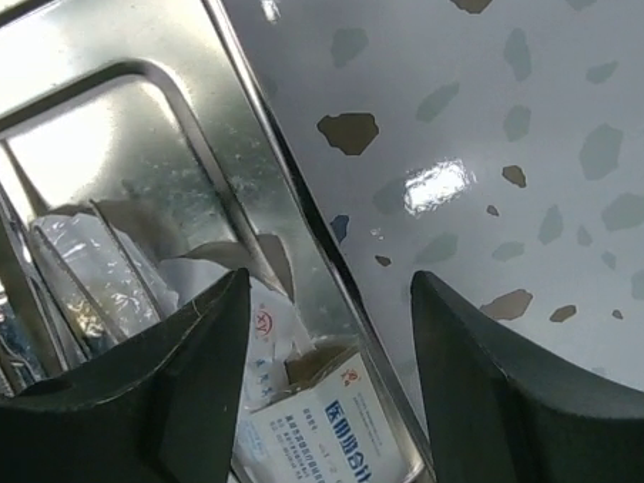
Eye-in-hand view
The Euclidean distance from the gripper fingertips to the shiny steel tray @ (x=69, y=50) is 11.1 cm.
